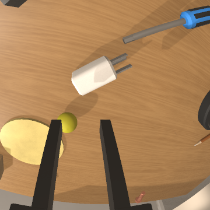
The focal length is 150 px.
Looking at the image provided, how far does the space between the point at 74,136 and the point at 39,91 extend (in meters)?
0.084

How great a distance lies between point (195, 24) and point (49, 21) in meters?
0.156

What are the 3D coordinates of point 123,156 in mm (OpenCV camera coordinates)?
(35, 90, 249)

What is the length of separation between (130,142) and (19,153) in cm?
18.5

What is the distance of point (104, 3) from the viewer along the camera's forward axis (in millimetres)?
122

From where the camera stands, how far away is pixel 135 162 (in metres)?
0.266

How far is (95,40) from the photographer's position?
14.1cm

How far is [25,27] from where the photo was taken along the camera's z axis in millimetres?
118

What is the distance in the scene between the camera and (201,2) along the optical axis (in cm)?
13.0

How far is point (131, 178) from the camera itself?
0.303 meters

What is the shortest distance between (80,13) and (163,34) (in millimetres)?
95

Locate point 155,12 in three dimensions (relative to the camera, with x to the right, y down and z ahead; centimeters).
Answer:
(5.9, -9.9, 13.4)

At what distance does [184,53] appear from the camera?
16.4 centimetres

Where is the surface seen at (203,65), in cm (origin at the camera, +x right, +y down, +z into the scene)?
(14.6, -5.5, 17.9)

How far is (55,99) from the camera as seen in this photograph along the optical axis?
169mm

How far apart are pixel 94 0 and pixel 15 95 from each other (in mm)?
141

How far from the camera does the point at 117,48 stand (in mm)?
150
